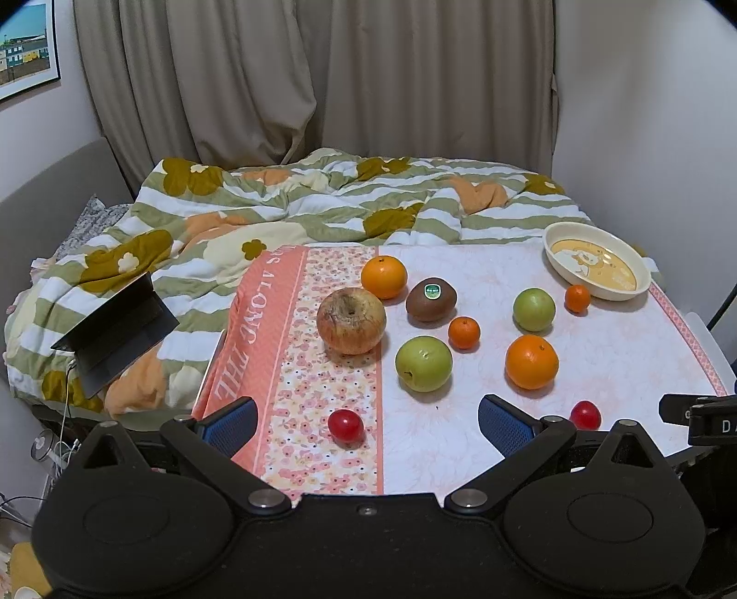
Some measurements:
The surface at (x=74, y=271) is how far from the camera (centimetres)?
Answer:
around 69 centimetres
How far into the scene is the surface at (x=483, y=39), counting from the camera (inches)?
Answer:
around 41 inches
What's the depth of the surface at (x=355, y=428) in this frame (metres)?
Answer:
around 0.28 metres
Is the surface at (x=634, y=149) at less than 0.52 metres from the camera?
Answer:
no
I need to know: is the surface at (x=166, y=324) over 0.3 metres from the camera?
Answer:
yes
